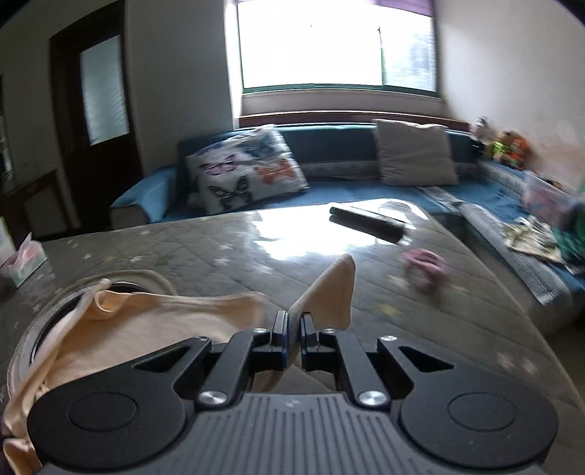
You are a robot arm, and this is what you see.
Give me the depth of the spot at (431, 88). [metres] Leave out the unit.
2.24

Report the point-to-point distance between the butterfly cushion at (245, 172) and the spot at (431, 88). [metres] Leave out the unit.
2.30

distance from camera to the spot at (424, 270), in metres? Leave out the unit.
0.35

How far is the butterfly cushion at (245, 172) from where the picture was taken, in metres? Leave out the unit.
1.47

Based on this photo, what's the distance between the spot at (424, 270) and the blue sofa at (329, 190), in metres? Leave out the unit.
1.31

